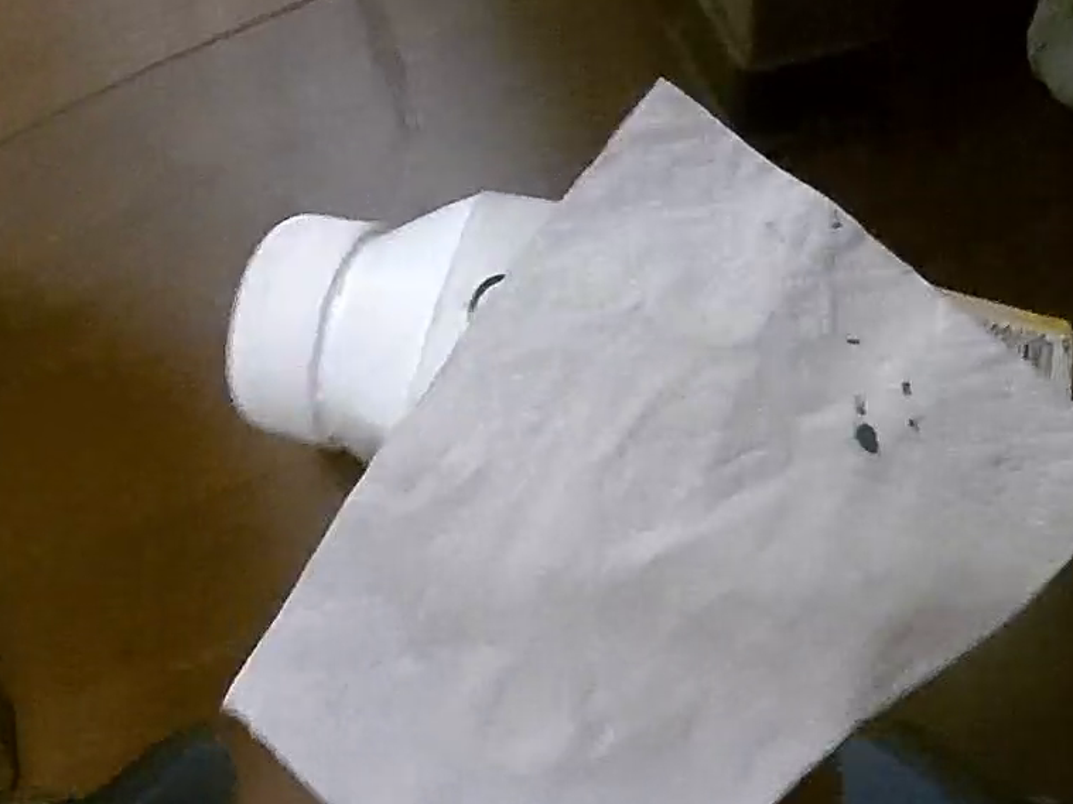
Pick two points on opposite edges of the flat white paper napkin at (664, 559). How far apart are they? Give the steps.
Actual size ≈ 7.7 cm
Endpoints: (419, 394), (887, 709)
Size in the image = √((887 − 419)² + (709 − 394)²) = 564 px
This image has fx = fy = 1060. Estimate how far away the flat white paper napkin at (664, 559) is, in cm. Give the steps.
Depth = focal length × actual size / size in the image = 1060 × 7.7 / 564 = 14.5 cm
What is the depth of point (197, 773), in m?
0.125
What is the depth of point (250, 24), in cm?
23.4
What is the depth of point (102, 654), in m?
0.201
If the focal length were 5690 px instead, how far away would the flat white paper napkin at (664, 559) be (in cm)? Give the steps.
Depth = focal length × actual size / size in the image = 5690 × 7.7 / 564 = 77.7 cm
